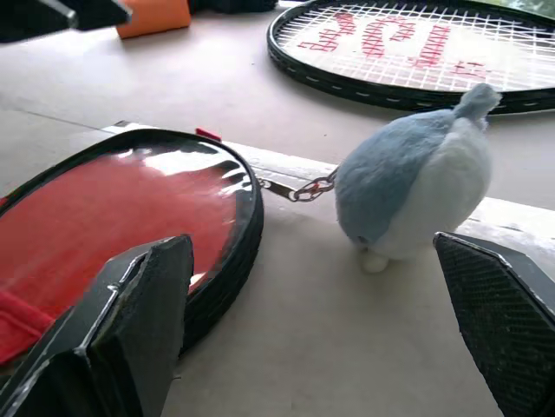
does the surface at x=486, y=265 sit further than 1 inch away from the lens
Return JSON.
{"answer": true}
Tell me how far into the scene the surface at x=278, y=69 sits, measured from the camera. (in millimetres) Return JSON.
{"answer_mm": 357}
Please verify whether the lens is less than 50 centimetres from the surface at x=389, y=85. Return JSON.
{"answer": true}
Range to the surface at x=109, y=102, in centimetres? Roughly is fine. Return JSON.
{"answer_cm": 32}
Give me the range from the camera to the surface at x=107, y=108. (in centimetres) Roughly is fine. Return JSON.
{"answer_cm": 31}
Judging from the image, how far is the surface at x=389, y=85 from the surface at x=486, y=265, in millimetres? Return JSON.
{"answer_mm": 235}
